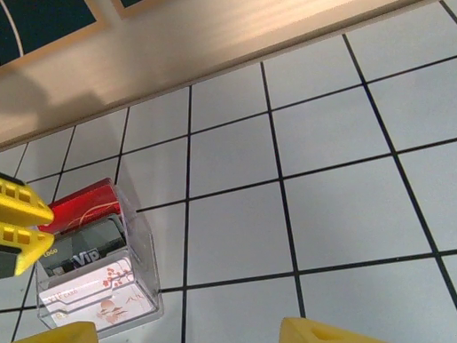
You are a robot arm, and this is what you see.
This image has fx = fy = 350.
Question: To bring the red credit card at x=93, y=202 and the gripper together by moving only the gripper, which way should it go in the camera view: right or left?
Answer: Left.

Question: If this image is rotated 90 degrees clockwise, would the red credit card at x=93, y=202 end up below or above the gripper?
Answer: Above.

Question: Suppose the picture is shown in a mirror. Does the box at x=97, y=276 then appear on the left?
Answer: No.

